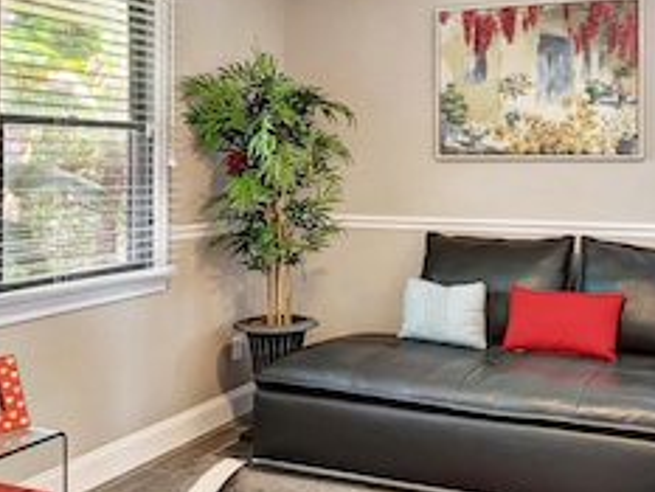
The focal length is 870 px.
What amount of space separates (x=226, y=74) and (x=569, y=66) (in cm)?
171

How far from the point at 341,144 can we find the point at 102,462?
1.88 m

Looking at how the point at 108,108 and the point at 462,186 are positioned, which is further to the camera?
the point at 462,186

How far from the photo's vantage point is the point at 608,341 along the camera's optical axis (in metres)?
3.78

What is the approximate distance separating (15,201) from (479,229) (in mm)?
2286

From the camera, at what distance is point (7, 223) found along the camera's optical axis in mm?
3299

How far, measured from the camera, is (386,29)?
4.64 metres

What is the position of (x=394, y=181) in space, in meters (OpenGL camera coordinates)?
(0.38, 0.37, -4.74)

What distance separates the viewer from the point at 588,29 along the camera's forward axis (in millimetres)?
4120

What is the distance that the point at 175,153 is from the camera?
4.07m

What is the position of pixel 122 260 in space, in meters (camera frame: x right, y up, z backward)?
(-0.87, -0.04, -3.88)

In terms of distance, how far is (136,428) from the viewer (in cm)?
401

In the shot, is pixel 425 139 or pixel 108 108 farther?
pixel 425 139

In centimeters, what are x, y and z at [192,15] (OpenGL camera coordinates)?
(-64, 112, -412)

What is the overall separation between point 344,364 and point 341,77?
1.75 metres

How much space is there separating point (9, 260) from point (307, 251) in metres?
1.61

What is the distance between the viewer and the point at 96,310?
12.3 feet

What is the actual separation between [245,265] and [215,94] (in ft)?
3.17

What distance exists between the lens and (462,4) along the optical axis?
4.43 metres

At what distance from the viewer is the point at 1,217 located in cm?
328
